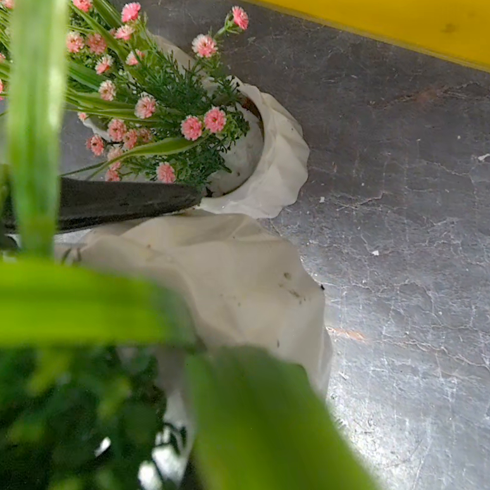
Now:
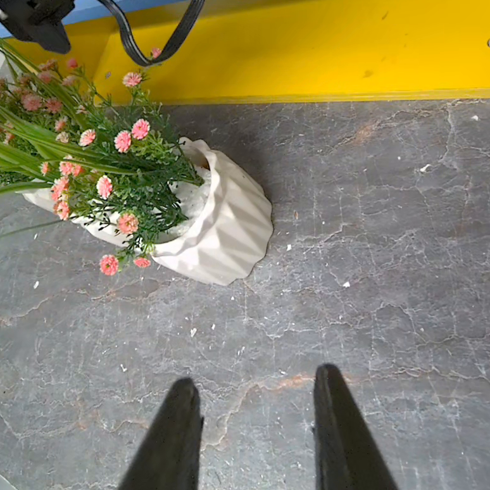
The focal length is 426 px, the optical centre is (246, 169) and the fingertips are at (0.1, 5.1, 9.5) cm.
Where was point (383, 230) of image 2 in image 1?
[424, 210]
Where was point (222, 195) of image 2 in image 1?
[272, 159]
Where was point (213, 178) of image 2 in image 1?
[267, 141]
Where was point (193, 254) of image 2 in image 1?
[229, 207]
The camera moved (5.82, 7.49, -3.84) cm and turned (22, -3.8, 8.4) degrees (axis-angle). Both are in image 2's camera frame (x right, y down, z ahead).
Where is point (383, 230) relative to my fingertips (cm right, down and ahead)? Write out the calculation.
Match in image 1: (424, 210)
Lens distortion: small
Corrected for the turn = (424, 210) rotated by (-22, 3.8, -8.4) degrees = (498, 360)
Parallax in y = 360 - 230 = 130 px
Pixels from centre = 360 - 169 = 191 px
Depth = (focal length × move down - pixels from centre × move ahead) / parallax = (426 × 7.49 - 191 × (-3.84)) / 130 = (3190.74 - (-733.44)) / 130 = 3924.18 / 130 = 30.2 cm
Right of the camera ≈ 9.7 cm
Down from the camera ≈ 4.1 cm
Offset = (right, down, depth) - fingertips = (9.7, 4.1, 30.2) - (0.1, 5.1, 9.5) = (9.6, -1.0, 20.7) cm
Between the fingers? no
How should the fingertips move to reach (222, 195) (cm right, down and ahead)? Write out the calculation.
Match in image 1: (272, 159)
Lens distortion: small
Corrected for the turn = (272, 159) rotated by (-22, 3.8, -8.4) degrees = (314, 323)
Parallax in y = 323 - 195 = 128 px
Pixels from centre = 323 - 169 = 154 px
Depth = (focal length × move down - pixels from centre × move ahead) / parallax = (426 × 7.49 - 154 × (-3.84)) / 128 = (3190.74 - (-591.36)) / 128 = 3782.1 / 128 = 29.5 cm
Right of the camera = (x - centre x) × depth / focal length = (222 - 246) × 29.5 / 426 = -1.7 cm
Down from the camera = (y - centre y) × depth / focal length = (195 - 169) × 29.5 / 426 = 1.8 cm
Offset = (right, down, depth) - fingertips = (-1.7, 1.8, 29.5) - (0.1, 5.1, 9.5) = (-1.8, -3.3, 20.0) cm
Between the fingers? no
